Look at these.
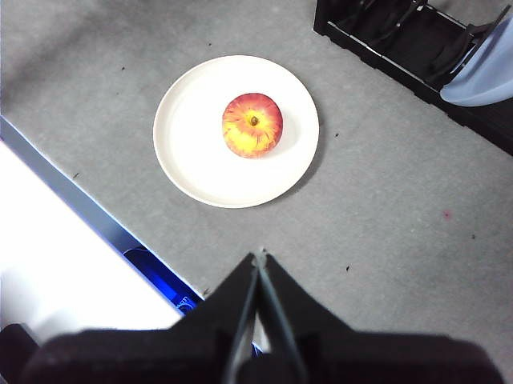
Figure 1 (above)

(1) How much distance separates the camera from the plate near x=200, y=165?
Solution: The depth is 44.7 centimetres.
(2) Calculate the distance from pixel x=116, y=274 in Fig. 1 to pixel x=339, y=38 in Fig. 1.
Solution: Best guess: 40.8 centimetres.
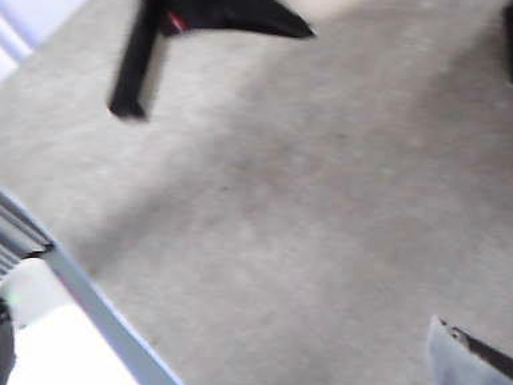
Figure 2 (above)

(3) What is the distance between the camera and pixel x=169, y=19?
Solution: Approximately 36.8 centimetres.
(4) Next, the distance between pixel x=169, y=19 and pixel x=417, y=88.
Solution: Estimated: 26.5 centimetres.
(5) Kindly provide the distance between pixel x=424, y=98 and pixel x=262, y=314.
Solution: About 23.6 centimetres, straight-line.
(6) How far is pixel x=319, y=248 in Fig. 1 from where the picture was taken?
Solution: Around 41.9 centimetres.
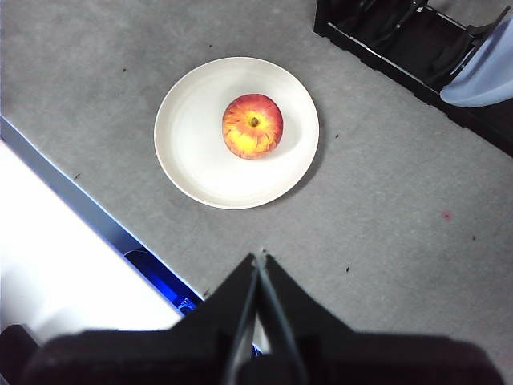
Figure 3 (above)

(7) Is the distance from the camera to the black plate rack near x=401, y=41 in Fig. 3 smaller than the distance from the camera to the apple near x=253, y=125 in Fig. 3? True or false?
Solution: False
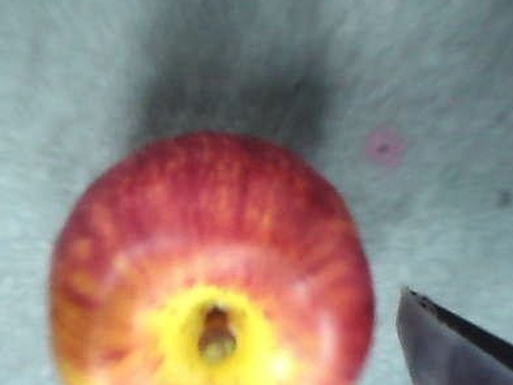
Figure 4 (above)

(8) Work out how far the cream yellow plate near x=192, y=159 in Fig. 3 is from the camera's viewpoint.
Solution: That's 45.2 centimetres.
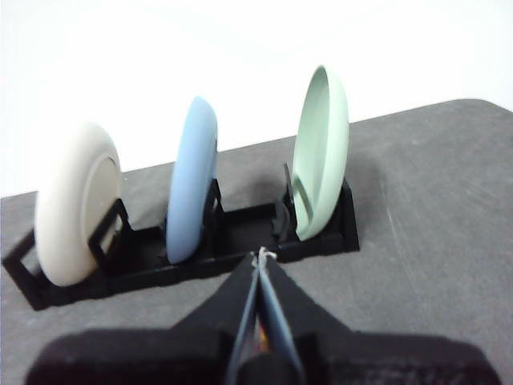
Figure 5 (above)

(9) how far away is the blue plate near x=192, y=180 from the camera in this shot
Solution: It's about 35.3 centimetres away.
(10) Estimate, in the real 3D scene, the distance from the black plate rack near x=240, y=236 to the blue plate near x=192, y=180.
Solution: 15.4 centimetres
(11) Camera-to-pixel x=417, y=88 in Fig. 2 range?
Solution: That's 54.6 centimetres.
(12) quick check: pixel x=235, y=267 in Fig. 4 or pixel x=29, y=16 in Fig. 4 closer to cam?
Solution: Pixel x=235, y=267 in Fig. 4 is nearer the lens.
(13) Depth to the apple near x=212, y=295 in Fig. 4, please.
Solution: About 11.2 centimetres from the camera.
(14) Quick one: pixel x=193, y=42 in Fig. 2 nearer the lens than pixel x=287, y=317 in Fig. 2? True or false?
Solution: False
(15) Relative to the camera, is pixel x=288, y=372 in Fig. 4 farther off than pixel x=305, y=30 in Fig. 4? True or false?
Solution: False
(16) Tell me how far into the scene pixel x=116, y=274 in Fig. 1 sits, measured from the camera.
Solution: About 41.7 centimetres.
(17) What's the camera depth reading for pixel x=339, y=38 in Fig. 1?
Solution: Close to 48.0 centimetres.
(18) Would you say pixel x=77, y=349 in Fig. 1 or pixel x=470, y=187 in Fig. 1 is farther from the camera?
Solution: Pixel x=470, y=187 in Fig. 1 is farther.
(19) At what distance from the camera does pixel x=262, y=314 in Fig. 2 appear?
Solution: The camera is 47.6 centimetres from pixel x=262, y=314 in Fig. 2.
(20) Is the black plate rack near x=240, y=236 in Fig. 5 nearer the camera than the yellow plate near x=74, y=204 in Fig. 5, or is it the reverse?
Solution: The yellow plate sits closer.
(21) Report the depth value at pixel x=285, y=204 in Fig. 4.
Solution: About 11.3 centimetres.
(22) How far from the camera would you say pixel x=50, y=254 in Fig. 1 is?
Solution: The depth is 42.5 centimetres.
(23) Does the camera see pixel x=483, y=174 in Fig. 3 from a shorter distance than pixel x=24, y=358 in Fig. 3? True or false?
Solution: False
